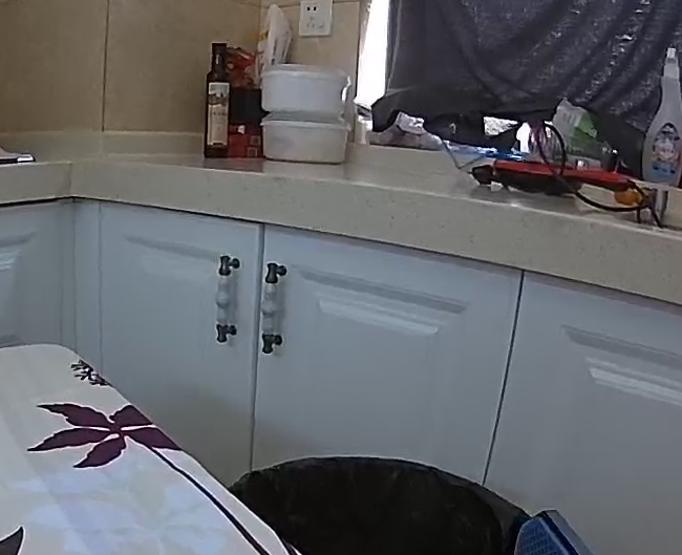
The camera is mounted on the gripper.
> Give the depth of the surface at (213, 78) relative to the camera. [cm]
122.5 cm
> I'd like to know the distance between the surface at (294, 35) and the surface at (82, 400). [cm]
110.8 cm
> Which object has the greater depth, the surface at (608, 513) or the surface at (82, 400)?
The surface at (608, 513)
